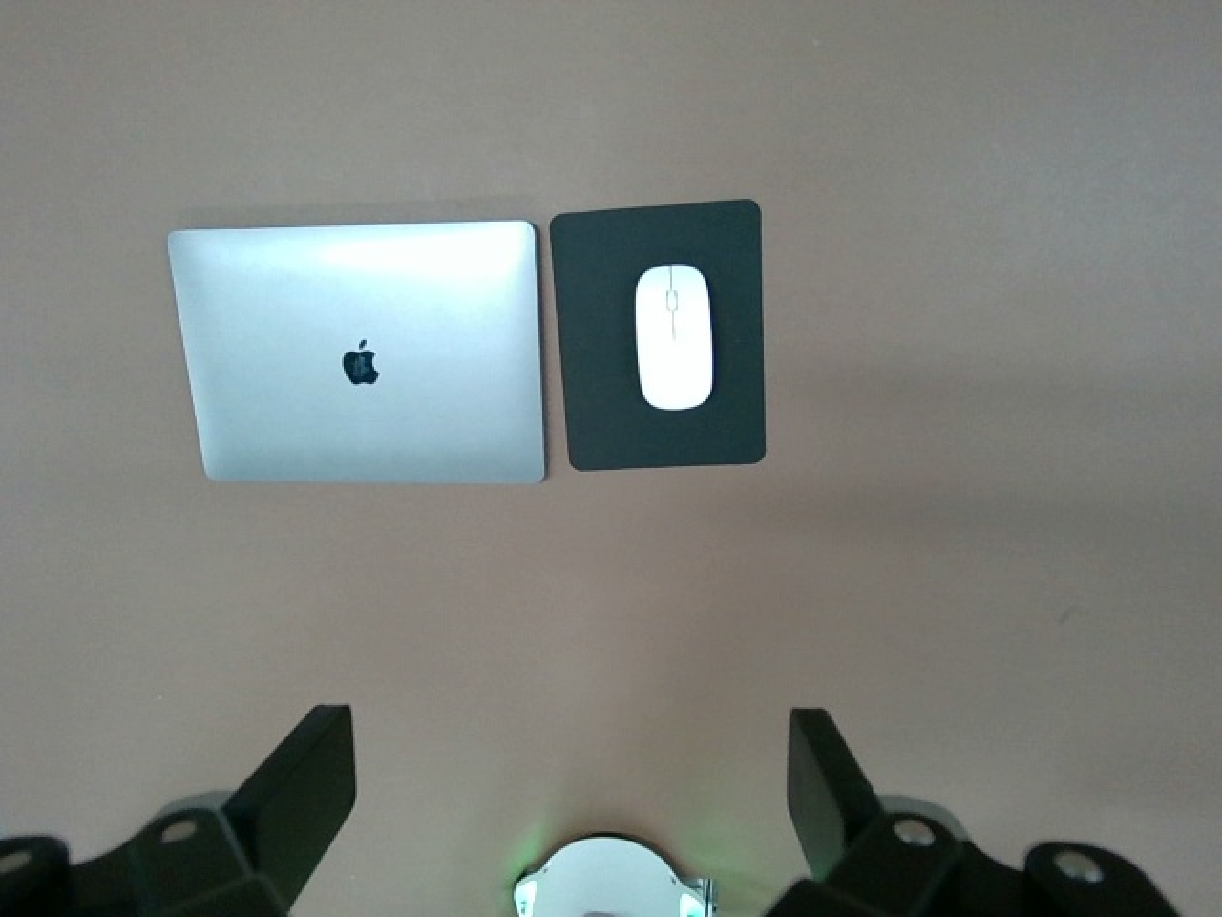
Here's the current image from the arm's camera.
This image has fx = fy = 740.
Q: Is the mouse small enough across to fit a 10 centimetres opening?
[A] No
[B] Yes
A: B
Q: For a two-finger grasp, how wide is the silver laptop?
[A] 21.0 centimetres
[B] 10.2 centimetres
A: A
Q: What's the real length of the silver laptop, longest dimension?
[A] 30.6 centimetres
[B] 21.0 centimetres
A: A
